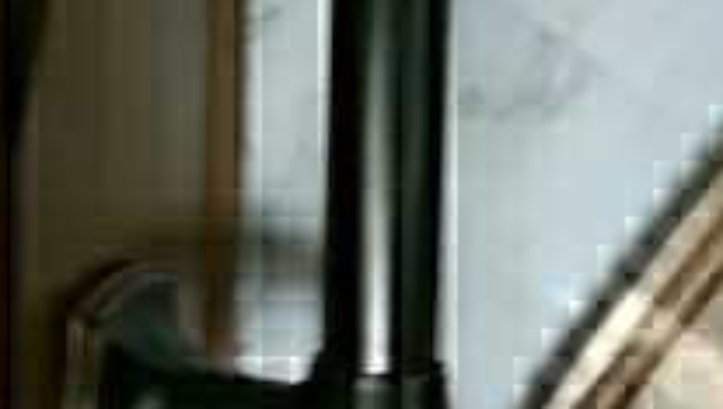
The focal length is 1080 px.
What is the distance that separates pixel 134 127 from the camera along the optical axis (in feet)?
0.647

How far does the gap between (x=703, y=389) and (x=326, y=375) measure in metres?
0.099

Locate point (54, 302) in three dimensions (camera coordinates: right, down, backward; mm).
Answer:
(-47, 15, -166)

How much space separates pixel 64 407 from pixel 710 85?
157mm

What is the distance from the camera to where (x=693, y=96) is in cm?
24.5

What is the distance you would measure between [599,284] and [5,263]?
14.8cm

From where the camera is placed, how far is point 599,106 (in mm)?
249

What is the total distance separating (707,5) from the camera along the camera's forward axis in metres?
0.243

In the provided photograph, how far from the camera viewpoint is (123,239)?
194 mm

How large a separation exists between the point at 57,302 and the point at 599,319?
12.8 cm

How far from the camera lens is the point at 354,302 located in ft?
0.590

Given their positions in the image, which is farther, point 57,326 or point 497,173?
point 497,173

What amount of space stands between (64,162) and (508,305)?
0.125 m

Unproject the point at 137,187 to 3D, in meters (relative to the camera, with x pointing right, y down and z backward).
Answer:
(-0.042, -0.003, -0.202)

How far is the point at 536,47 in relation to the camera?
0.250 metres

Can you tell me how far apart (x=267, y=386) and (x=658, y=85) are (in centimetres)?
11.7

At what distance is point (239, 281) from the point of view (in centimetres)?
26.4

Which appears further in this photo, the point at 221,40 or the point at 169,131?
the point at 221,40

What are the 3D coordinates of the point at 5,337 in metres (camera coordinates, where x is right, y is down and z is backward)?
(-0.049, 0.018, -0.149)

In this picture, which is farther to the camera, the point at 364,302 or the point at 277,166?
the point at 277,166

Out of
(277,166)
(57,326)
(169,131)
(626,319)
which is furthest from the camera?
(277,166)

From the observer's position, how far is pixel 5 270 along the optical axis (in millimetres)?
148

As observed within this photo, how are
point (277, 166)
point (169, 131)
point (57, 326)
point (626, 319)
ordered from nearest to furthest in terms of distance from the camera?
point (57, 326) < point (169, 131) < point (626, 319) < point (277, 166)
